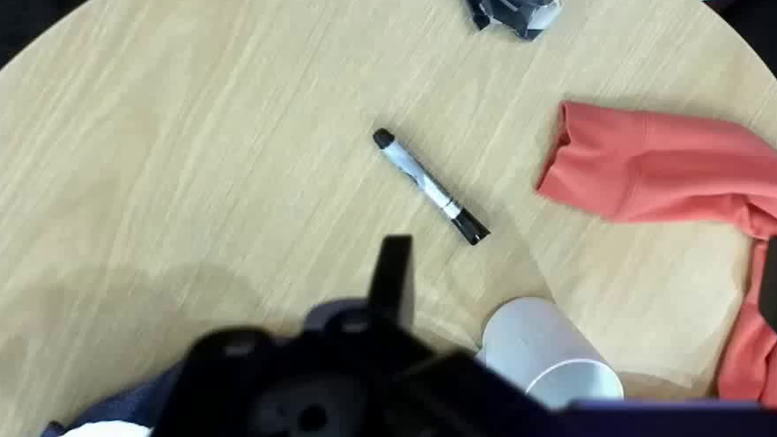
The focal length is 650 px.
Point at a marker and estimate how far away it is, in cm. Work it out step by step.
Pixel: (472, 229)
Opposite edges: (374, 132), (481, 239)
Apparent size = √((481 − 374)² + (239 − 132)²) = 151 px
Real size ≈ 13.2 cm
Depth = focal length × real size / apparent size = 650 × 13.2 / 151 = 56.8 cm
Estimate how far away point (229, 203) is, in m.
0.52
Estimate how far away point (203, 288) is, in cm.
53.2
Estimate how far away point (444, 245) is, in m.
0.57
